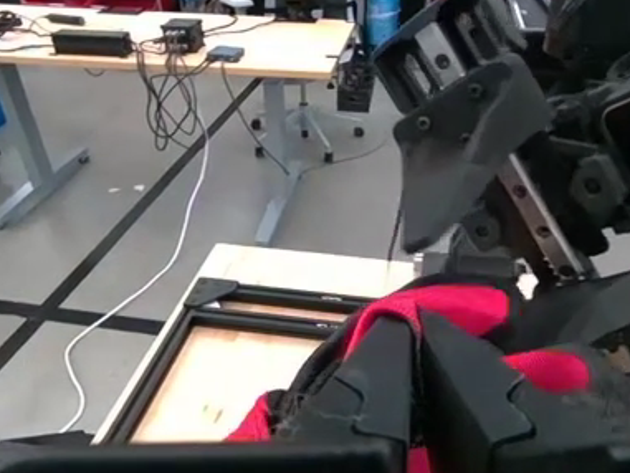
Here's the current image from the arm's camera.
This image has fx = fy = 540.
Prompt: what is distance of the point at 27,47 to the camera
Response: Around 2.058 m

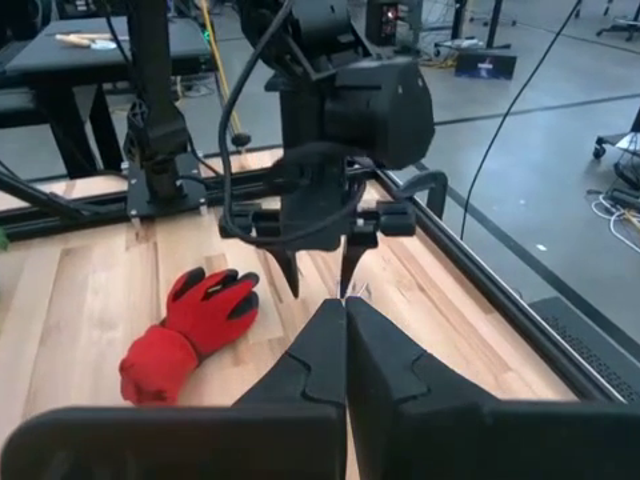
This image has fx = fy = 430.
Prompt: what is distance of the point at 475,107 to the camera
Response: Around 3.535 m

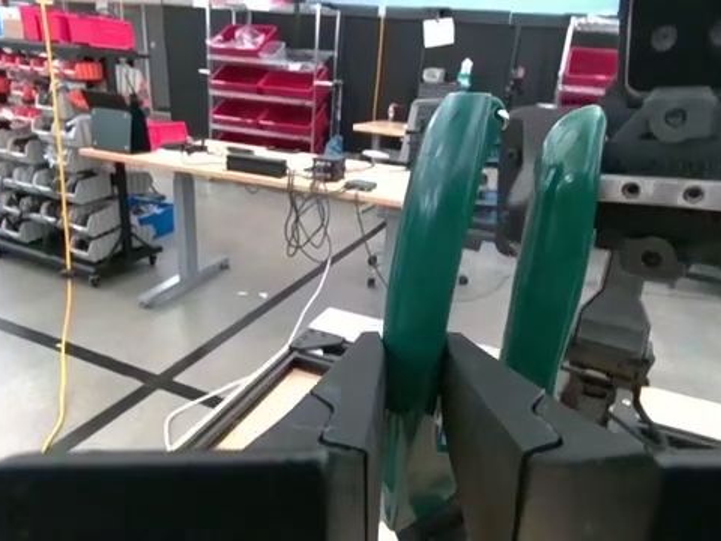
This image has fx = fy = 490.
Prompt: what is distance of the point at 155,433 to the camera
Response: Around 1.698 m

